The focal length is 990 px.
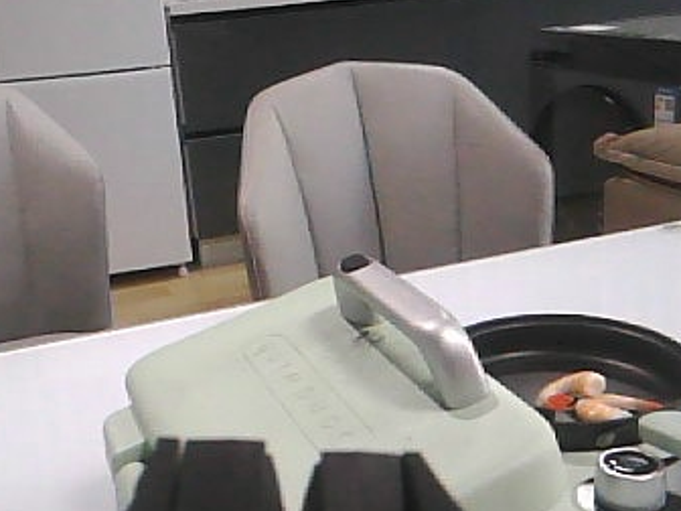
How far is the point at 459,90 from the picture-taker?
1.537 meters

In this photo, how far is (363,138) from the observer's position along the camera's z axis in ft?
5.056

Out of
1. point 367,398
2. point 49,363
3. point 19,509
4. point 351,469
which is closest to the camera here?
point 351,469

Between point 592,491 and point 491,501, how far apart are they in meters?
0.109

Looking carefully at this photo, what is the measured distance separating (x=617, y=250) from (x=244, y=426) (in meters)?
0.688

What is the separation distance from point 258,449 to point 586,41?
8.021ft

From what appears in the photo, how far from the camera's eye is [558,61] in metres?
2.512

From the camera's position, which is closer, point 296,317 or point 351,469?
point 351,469

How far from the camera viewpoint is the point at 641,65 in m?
2.247

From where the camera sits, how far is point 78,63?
322.8cm

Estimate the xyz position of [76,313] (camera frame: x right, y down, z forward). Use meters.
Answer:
(-0.474, 0.104, 1.764)

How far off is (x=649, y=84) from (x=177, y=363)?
72.99 inches

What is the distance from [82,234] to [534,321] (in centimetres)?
117.7

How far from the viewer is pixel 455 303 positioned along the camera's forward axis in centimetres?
96.1

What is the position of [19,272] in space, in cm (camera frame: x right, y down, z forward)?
(-57.1, 3.1, 174.8)

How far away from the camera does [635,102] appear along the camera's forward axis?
2.246 meters

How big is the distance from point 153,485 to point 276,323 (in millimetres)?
494

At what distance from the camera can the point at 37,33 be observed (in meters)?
3.177

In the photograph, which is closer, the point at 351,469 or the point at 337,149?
the point at 351,469

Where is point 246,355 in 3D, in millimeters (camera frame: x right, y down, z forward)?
(-54, 58, 569)

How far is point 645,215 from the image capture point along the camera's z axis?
196.4 centimetres

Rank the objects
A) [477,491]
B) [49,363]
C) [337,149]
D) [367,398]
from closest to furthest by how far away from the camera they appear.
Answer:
[477,491] < [367,398] < [49,363] < [337,149]
